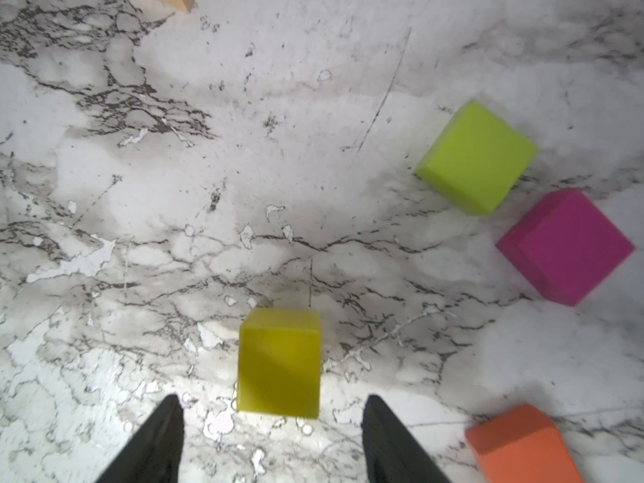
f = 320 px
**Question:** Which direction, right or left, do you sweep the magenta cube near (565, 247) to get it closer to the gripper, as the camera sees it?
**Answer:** left

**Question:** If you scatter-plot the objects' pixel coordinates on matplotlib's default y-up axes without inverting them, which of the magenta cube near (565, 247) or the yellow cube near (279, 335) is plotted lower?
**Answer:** the magenta cube

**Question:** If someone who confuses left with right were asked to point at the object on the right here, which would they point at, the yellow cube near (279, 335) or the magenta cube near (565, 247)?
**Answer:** the yellow cube

